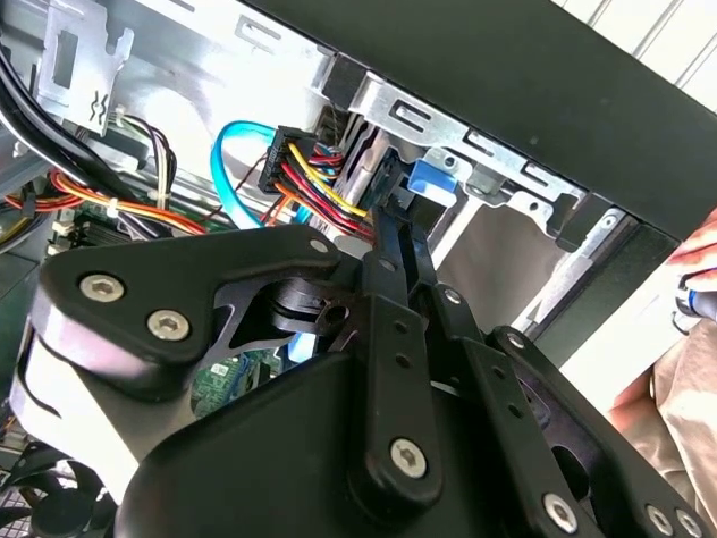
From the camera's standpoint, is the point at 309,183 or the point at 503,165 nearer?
the point at 503,165

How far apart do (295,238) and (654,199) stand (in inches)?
4.53

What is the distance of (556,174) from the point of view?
14.2 cm

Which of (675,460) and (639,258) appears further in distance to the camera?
(675,460)

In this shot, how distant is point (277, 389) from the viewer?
7.4 centimetres

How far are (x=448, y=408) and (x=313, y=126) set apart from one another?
0.24 meters

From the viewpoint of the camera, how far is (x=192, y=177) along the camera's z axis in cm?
31.2

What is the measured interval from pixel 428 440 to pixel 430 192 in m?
0.10

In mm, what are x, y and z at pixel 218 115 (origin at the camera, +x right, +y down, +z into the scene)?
(-91, -100, 289)

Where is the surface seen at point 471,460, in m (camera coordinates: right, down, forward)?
(0.020, 0.034, 0.078)

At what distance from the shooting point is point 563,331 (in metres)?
0.17

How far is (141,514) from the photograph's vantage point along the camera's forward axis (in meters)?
0.05

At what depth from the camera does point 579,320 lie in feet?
0.55

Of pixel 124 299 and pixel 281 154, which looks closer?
pixel 124 299

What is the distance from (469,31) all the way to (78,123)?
211 mm

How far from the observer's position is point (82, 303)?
6.7 cm

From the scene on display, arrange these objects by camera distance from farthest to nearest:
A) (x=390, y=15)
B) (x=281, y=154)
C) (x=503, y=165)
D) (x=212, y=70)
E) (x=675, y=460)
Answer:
1. (x=675, y=460)
2. (x=212, y=70)
3. (x=281, y=154)
4. (x=503, y=165)
5. (x=390, y=15)

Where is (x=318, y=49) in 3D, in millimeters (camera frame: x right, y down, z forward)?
(-11, -59, 119)

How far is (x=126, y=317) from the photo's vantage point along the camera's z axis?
2.71 inches

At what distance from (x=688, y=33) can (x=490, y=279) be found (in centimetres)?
21.2

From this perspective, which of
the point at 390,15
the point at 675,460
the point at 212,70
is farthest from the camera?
the point at 675,460

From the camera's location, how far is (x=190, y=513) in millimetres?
52
